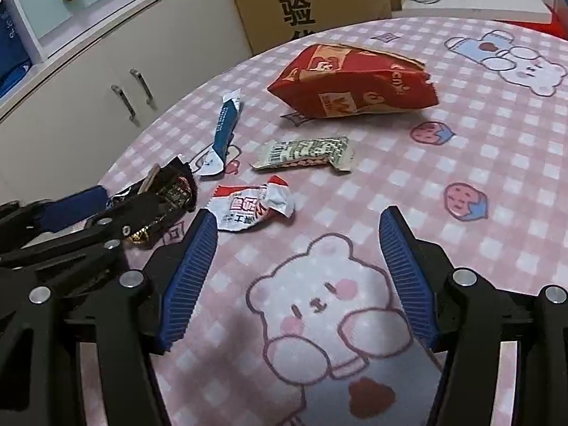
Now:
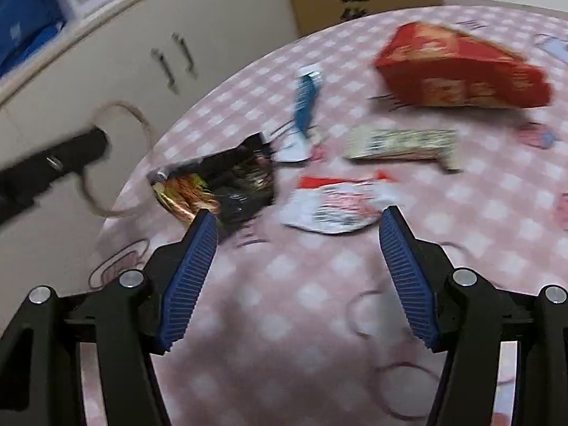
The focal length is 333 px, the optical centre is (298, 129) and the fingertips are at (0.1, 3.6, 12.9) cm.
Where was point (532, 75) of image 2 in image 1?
[407, 79]
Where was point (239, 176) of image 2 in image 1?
[168, 191]
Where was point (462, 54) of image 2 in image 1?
[344, 69]
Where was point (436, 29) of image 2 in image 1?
[335, 48]
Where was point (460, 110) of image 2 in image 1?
[357, 118]
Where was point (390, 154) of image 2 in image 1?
[287, 162]
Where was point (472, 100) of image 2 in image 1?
[366, 108]
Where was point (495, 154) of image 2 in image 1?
[387, 153]
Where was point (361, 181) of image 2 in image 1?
[260, 187]
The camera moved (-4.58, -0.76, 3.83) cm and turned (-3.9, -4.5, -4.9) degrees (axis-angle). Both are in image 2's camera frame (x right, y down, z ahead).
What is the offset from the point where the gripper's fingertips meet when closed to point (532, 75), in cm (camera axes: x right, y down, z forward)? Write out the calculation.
Match in image 1: (407, 79)
Lens distortion: too large to triangulate
Depth ≈ 15.7 cm
Right of the camera ≈ 13.6 cm
Down from the camera ≈ -3.2 cm
From the fingertips = (right, down, depth) − fingertips = (13.6, -3.2, 15.7) − (0.1, 3.6, 12.9) = (13.5, -6.8, 2.8) cm
Would the fingertips close on that exact spot? no
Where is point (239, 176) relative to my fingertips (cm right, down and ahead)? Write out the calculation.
Match in image 1: (168, 191)
Lens distortion: too large to triangulate
Depth ≈ 19.9 cm
Right of the camera = (x − centre x) × depth ÷ focal length = (239 − 298) × 19.9 ÷ 333 = -3.5 cm
Down from the camera = (y − centre y) × depth ÷ focal length = (176 − 129) × 19.9 ÷ 333 = 2.8 cm
From the fingertips = (right, down, depth) − fingertips = (-3.5, 2.8, 19.9) − (0.1, 3.6, 12.9) = (-3.6, -0.8, 7.0) cm
Would the fingertips close on that exact spot? no
